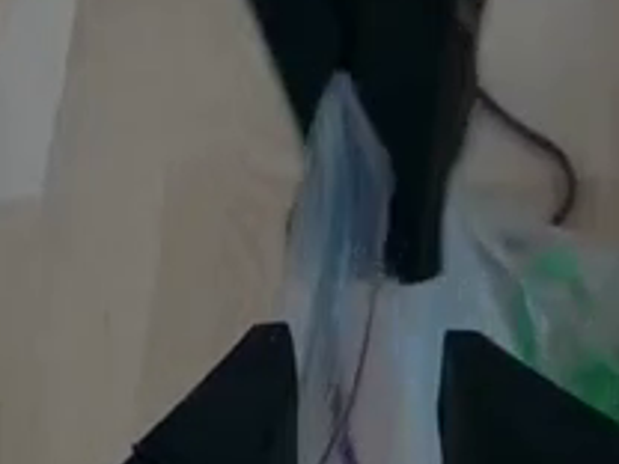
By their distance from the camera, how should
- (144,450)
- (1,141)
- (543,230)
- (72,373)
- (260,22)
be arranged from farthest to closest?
(1,141)
(72,373)
(543,230)
(260,22)
(144,450)

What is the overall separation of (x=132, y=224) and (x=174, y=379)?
5.2 cm

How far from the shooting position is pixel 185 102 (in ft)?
0.986

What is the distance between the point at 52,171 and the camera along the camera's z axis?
0.304m

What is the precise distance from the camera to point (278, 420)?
8.1 centimetres

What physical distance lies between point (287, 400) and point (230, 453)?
13 millimetres

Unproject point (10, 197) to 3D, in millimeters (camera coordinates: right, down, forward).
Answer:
(-96, -11, 304)

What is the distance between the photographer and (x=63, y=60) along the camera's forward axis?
323 millimetres

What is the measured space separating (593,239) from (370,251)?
13.0 centimetres

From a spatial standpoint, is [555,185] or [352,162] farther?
[555,185]

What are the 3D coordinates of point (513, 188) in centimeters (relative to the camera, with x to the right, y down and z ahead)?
(5.3, -1.2, 25.8)

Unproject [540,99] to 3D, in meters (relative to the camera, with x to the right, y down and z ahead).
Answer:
(0.063, -0.036, 0.267)

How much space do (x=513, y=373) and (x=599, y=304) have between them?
0.151 meters

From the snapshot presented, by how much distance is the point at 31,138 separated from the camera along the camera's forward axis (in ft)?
1.025

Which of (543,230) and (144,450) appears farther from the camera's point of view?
(543,230)

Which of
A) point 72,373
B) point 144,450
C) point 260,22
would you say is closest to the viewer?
point 144,450

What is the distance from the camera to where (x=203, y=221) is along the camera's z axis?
0.280m

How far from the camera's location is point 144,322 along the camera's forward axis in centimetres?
27.1

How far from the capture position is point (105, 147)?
302 millimetres

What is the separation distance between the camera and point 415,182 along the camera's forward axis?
0.130 metres

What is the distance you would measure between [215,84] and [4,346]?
4.00 inches

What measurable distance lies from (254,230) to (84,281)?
54 mm

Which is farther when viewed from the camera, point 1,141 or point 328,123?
point 1,141
